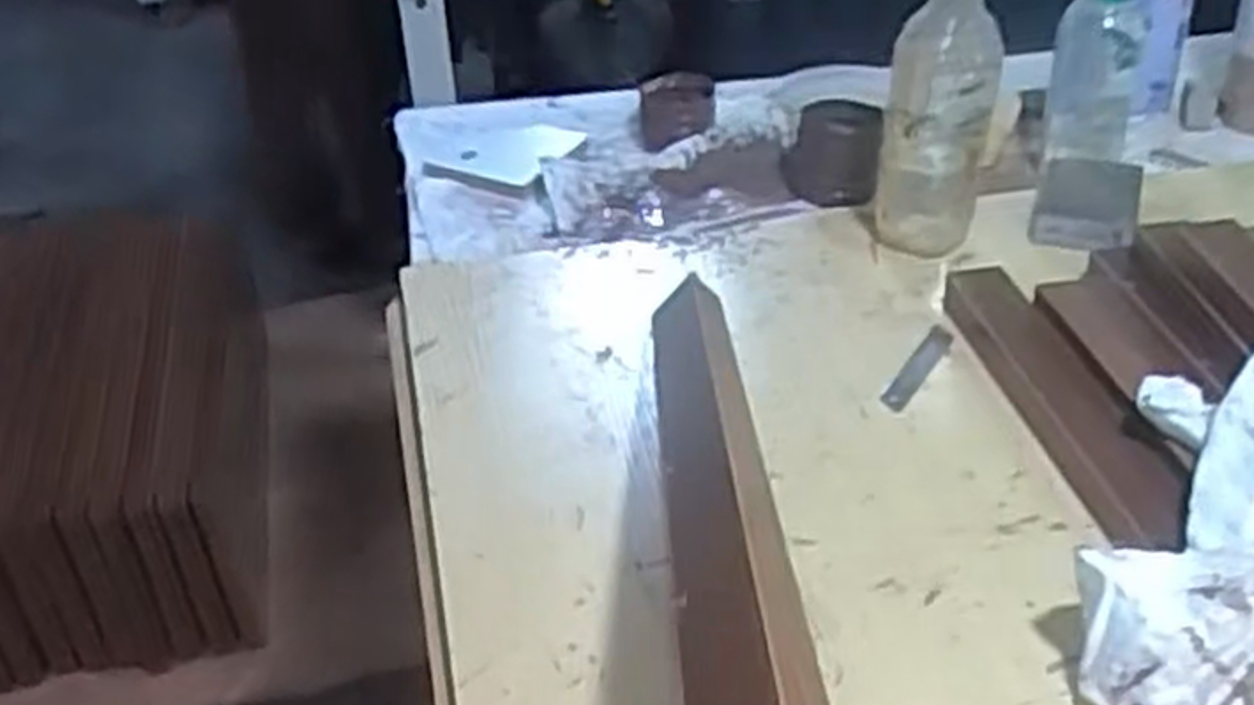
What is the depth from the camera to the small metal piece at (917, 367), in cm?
83.9
